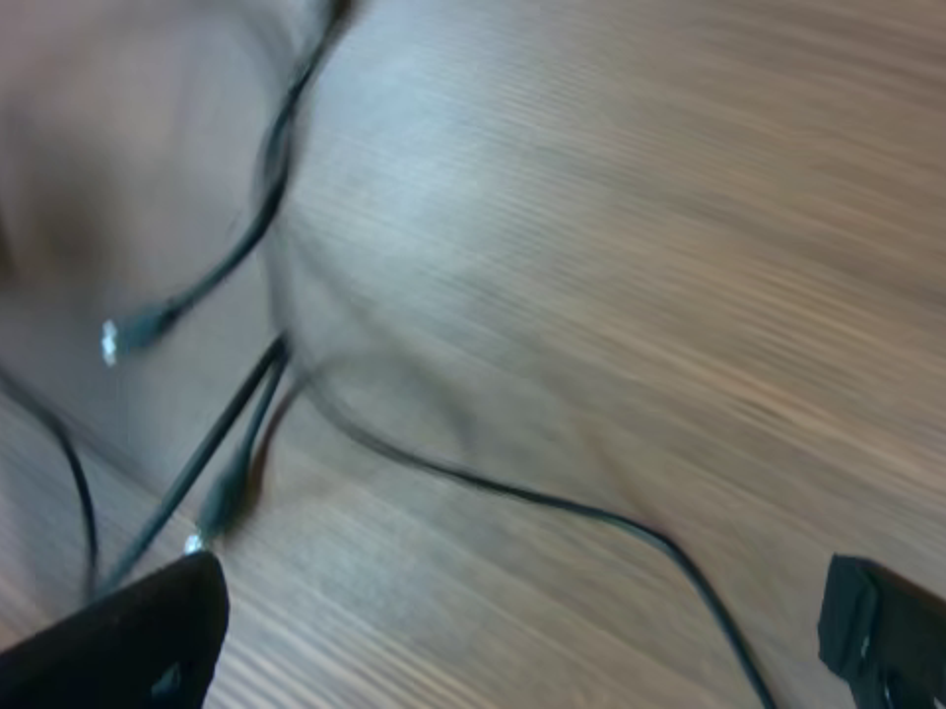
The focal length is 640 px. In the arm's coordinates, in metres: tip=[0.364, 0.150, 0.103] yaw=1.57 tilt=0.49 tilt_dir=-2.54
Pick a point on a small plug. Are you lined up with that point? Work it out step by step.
Small plug: at (135, 333)
Spot straight below the gripper: (639, 452)
Gap right in the image ≈ -0.215 m
Gap up in the image ≈ 0.037 m
Image right, in the arm's axes = (cos(yaw), sin(yaw)) = (cos(1.57), sin(1.57)) = (0.001, 1.000)
Image up, in the arm's axes = (-sin(yaw), cos(yaw)) = (-1.000, 0.001)
Move = gap right × image right + gap up × image up = -0.215 × (0.001, 1.000) + 0.037 × (-1.000, 0.001) = (-0.037, -0.215) m
Target = tip + move = (0.364, 0.150) + (-0.037, -0.215) = (0.327, -0.065) m
Distance to move = √((-0.037)² + (-0.215)²) = 0.218 m
Lined up (within 0.02 m)? 0.218 ≥ 0.02, so no
